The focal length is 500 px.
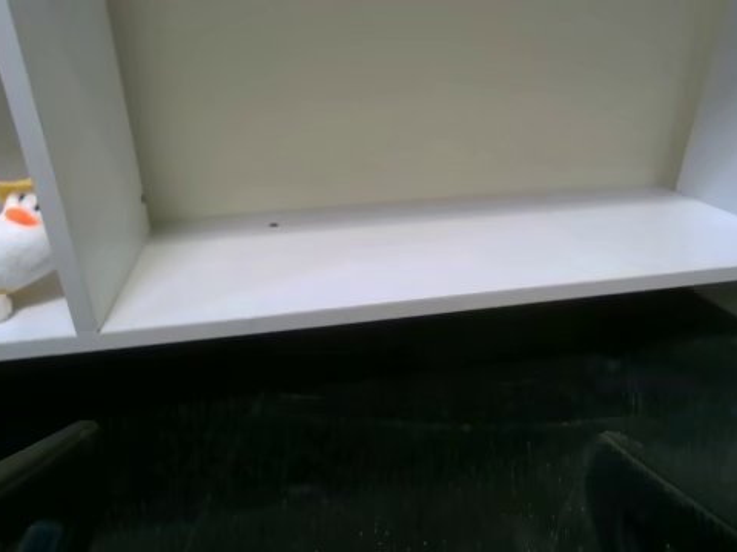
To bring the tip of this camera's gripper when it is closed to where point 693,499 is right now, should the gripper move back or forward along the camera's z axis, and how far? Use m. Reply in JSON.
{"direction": "back", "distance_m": 0.024}

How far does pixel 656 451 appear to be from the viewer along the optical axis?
12.76 inches

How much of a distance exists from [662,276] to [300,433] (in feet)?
0.903

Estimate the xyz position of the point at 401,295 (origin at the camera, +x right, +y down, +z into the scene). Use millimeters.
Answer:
(21, 13, 329)

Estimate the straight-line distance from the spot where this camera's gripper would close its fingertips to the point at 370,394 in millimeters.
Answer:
284

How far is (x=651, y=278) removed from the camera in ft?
1.176

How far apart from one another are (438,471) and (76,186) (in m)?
0.274

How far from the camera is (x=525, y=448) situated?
328 mm

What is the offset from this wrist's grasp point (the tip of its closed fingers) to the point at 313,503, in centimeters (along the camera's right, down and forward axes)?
(-2.8, 10.2, 19.1)

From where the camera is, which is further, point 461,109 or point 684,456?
point 461,109

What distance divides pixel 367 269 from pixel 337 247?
4.7cm

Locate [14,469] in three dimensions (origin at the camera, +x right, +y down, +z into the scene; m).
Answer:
(-0.055, 0.030, 0.075)

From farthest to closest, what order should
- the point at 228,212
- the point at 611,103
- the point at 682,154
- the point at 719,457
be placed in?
the point at 682,154, the point at 611,103, the point at 228,212, the point at 719,457

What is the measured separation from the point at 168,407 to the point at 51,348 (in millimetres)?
103

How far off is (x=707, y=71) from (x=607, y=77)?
10.4cm

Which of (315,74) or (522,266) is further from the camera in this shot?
(315,74)

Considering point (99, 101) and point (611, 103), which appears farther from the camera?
point (611, 103)

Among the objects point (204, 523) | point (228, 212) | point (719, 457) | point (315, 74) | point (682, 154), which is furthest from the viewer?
point (682, 154)

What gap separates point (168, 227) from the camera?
1.455 feet

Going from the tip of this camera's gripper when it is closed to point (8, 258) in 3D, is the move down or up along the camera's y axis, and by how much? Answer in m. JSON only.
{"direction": "up", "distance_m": 0.042}

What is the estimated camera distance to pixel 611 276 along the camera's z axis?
355 millimetres

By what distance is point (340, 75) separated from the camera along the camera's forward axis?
433 millimetres

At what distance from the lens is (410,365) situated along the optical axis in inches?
16.17

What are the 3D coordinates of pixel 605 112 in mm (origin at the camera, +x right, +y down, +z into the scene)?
(232, -160, 503)

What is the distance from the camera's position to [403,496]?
0.296 metres

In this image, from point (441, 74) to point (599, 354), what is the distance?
0.277 metres

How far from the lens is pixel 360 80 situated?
0.439 metres
